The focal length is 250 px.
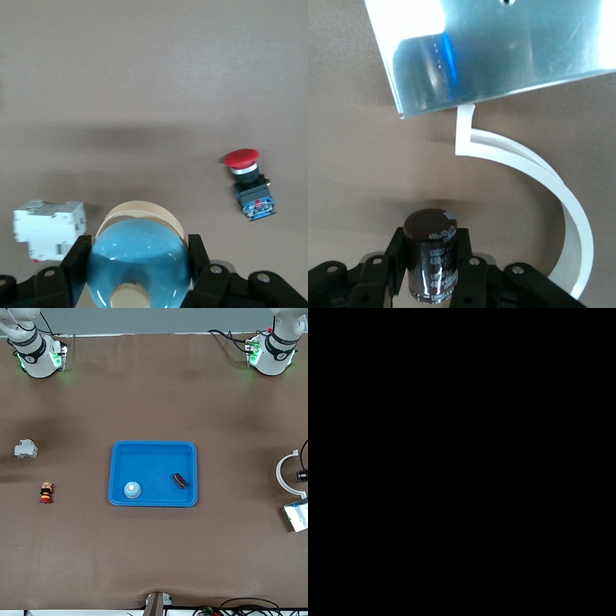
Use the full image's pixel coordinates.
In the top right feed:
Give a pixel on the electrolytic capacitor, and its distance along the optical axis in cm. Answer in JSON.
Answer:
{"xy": [432, 269], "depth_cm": 12.8}

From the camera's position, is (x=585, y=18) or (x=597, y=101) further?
(x=597, y=101)

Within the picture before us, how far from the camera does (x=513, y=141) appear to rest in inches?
5.76

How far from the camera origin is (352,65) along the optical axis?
0.442 ft

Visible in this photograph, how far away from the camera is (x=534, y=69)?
0.10 metres

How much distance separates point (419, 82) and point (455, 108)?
0.04m

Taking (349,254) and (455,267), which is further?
(349,254)

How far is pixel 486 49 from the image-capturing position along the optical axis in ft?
0.31

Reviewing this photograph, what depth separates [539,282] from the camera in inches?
4.01

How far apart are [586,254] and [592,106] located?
3.39 inches

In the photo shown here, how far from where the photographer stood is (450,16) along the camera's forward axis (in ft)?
0.30

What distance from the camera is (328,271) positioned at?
0.339ft

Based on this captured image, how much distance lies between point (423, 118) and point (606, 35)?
9.3cm

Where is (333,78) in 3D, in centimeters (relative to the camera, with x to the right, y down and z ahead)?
(-7.3, -4.3, 13.7)

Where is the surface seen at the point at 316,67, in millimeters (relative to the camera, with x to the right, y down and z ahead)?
(-82, -49, 135)

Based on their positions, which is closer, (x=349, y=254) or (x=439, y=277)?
(x=439, y=277)

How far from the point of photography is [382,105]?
0.467 ft

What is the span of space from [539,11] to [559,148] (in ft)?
0.27
